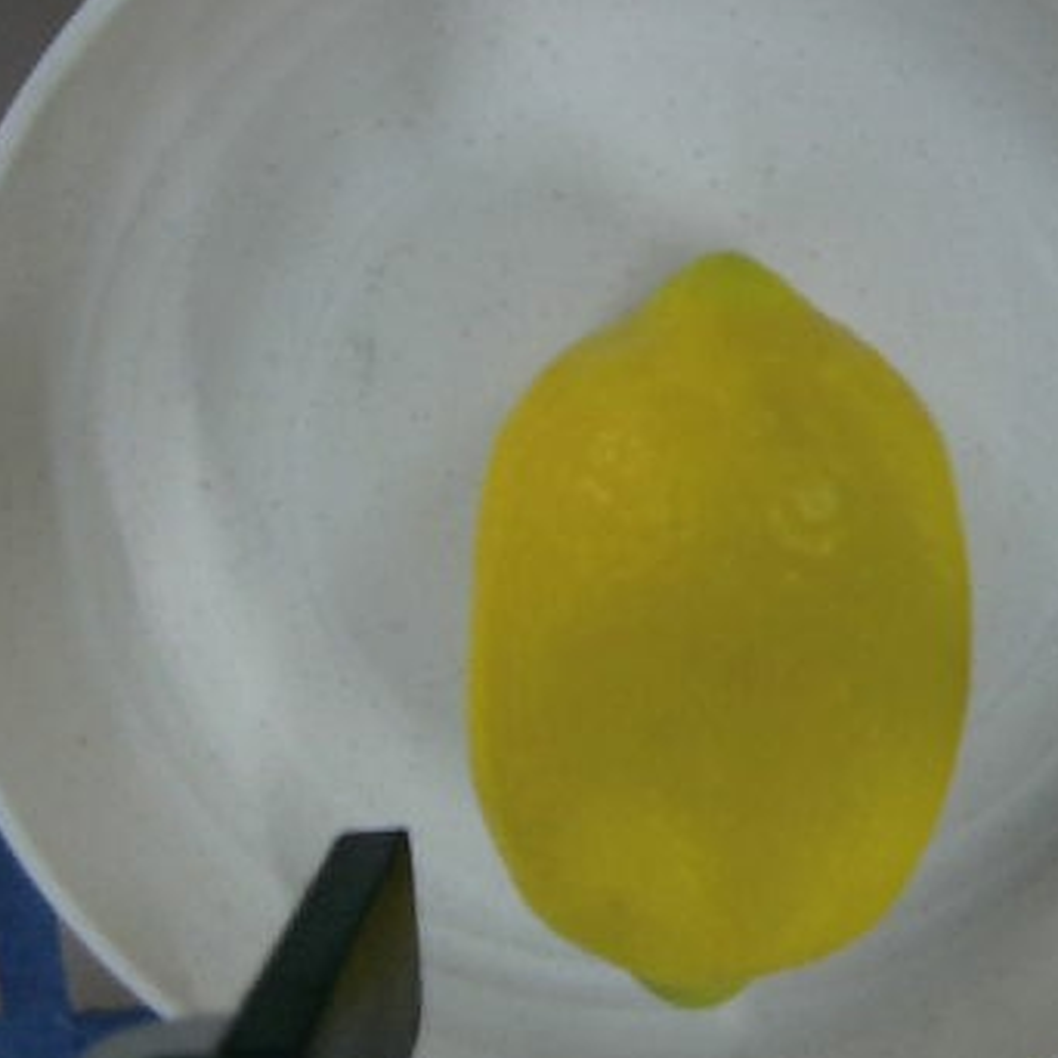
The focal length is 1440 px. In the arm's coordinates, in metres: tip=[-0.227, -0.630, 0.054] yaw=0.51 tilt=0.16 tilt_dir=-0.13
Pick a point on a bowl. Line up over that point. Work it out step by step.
Bowl: pixel (589, 4)
Where the gripper would land: (842, 855)
Offset right in the image ≈ -0.022 m
Offset up in the image ≈ 0.094 m
Image right, in the arm's axes = (cos(yaw), sin(yaw)) = (cos(0.51), sin(0.51)) = (0.873, 0.488)
Image up, in the arm's axes = (-sin(yaw), cos(yaw)) = (-0.488, 0.873)
Move = offset right · image right + offset up · image up = -0.022 · (0.873, 0.488) + 0.094 · (-0.488, 0.873) = (-0.065, 0.071) m
Goal = tip + move = (-0.227, -0.630) + (-0.065, 0.071) = (-0.292, -0.559) m
Length of the move = √((-0.065)² + 0.071²) = 0.096 m
Lined up to begin with (within 0.02 m)? 0.096 ≥ 0.02, so no
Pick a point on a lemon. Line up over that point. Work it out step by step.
Lemon: pixel (719, 632)
Where the gripper would land: (842, 855)
Offset right in the image ≈ -0.013 m
Offset up in the image ≈ 0.029 m
Image right, in the arm's axes = (cos(yaw), sin(yaw)) = (cos(0.51), sin(0.51)) = (0.873, 0.488)
Image up, in the arm's axes = (-sin(yaw), cos(yaw)) = (-0.488, 0.873)
Move = offset right · image right + offset up · image up = -0.013 · (0.873, 0.488) + 0.029 · (-0.488, 0.873) = (-0.026, 0.019) m
Goal = tip + move = (-0.227, -0.630) + (-0.026, 0.019) = (-0.253, -0.611) m
Length of the move = √((-0.026)² + 0.019²) = 0.032 m
Lined up to begin with (within 0.02 m)? 0.032 ≥ 0.02, so no
